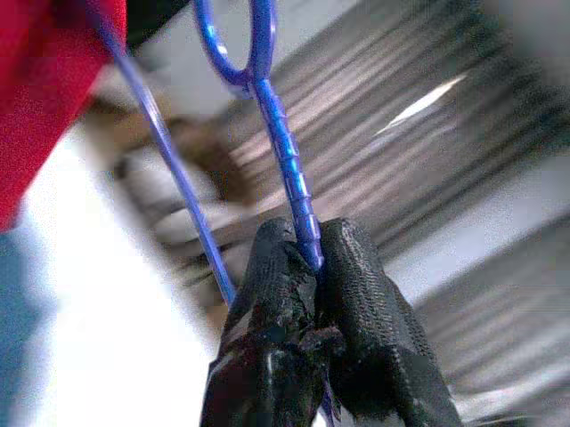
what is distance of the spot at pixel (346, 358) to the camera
5.9 centimeters or so.
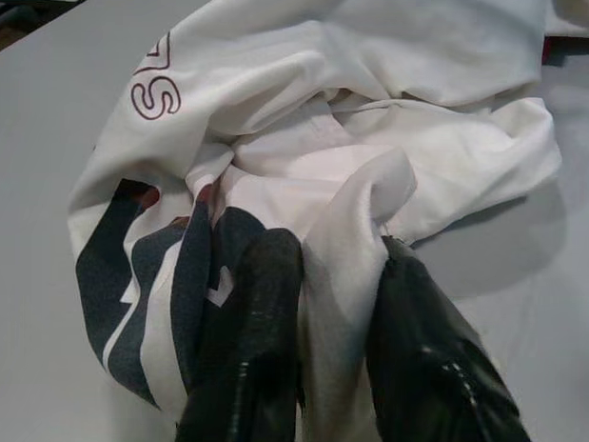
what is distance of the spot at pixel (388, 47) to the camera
16.4 centimeters or so.
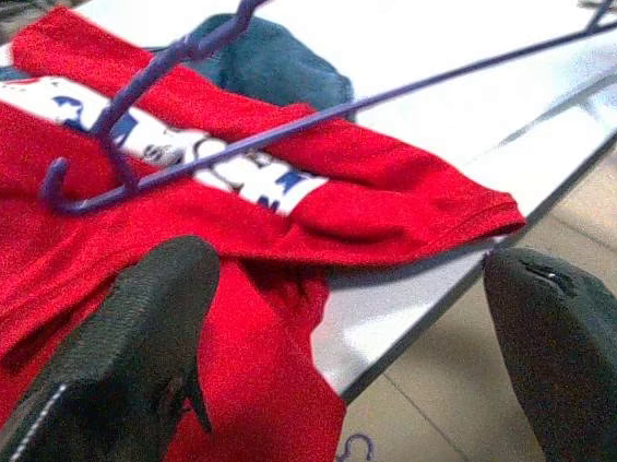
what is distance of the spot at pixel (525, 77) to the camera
28.7 centimeters or so.
